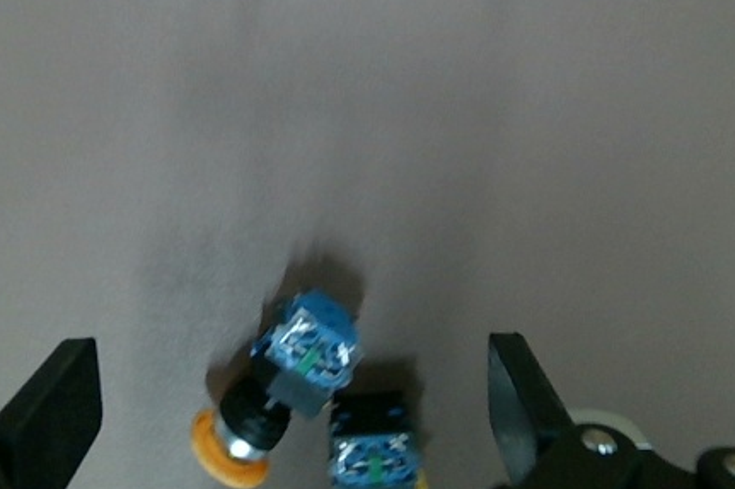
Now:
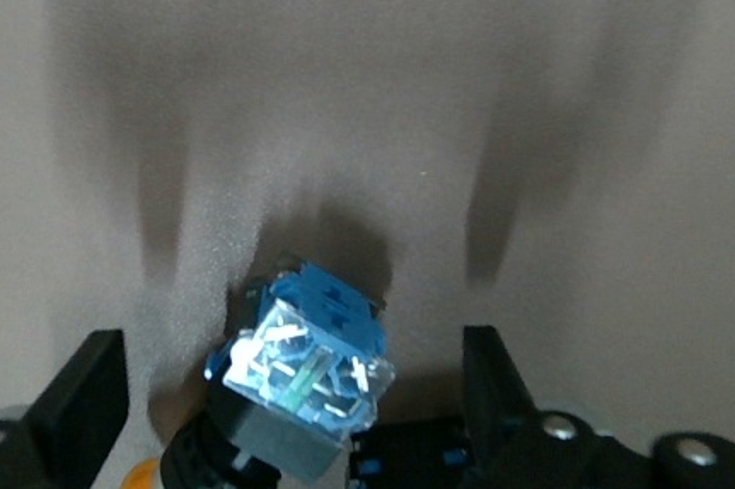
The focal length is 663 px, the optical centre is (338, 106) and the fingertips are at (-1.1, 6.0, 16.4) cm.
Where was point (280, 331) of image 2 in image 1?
[300, 327]
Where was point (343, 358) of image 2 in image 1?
[334, 344]
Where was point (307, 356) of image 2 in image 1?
[314, 342]
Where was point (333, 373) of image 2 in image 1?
[328, 353]
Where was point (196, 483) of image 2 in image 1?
[244, 416]
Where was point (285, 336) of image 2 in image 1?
[302, 329]
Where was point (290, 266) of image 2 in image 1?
[303, 290]
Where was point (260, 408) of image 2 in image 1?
[284, 372]
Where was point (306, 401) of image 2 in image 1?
[311, 368]
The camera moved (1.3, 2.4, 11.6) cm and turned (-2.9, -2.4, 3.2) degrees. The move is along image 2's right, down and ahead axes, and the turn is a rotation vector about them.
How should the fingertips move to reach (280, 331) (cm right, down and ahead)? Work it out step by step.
In image 1: (300, 327)
Lens distortion: small
With the camera's turn undone = (300, 327) rotated by (2.9, 2.4, -3.2) degrees = (339, 291)
Shift in x = 339 - 280 = 59 px
Pixels from centre = 339 - 338 = 1 px
Depth = (focal length * move right - pixels from centre * move ahead) / shift = (663 * 1.3 - 1 * 11.6) / 59 = (861.9 - 11.6) / 59 = 850.3 / 59 = 14.4 cm
Right of the camera = (x - centre x) * depth / focal length = (280 - 338) * 14.4 / 663 = -1.3 cm
Down from the camera = (y - centre y) * depth / focal length = (331 - 106) * 14.4 / 663 = 4.9 cm
Offset = (right, down, depth) - fingertips = (-1.3, 4.9, 14.4) - (-1.1, 6.0, 16.4) = (-0.2, -1.1, -2.0) cm
If I closed now, would that point be between the fingertips? maybe
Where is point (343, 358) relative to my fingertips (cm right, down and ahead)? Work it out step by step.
In image 1: (334, 344)
Lens distortion: small
With the camera's turn undone = (334, 344) rotated by (2.9, 2.4, -3.2) degrees = (374, 306)
Shift in y = 306 - 358 = -52 px
Pixels from centre = 306 - 106 = 200 px
Depth = (focal length * move down - pixels from centre * move ahead) / shift = (663 * 2.4 - 200 * 11.6) / (-52) = (1591.2 - 2320) / (-52) = -728.8 / (-52) = 14.0 cm
Right of the camera = (x - centre x) * depth / focal length = (343 - 338) * 14.0 / 663 = 0.1 cm
Down from the camera = (y - centre y) * depth / focal length = (358 - 106) * 14.0 / 663 = 5.3 cm
Offset = (right, down, depth) - fingertips = (0.1, 5.3, 14.0) - (-1.1, 6.0, 16.4) = (1.2, -0.7, -2.4) cm
If I closed now, would that point be between the fingertips? yes
